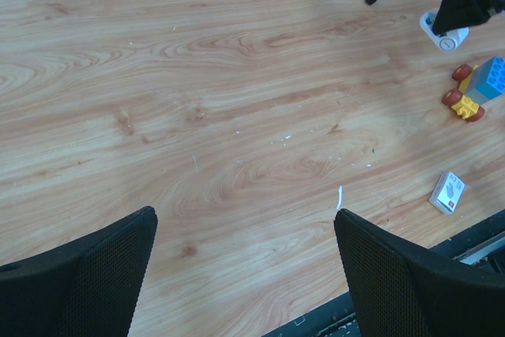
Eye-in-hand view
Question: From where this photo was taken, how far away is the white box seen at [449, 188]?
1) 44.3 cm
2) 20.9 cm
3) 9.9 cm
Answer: 1

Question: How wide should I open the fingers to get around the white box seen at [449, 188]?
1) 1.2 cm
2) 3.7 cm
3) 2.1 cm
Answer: 2

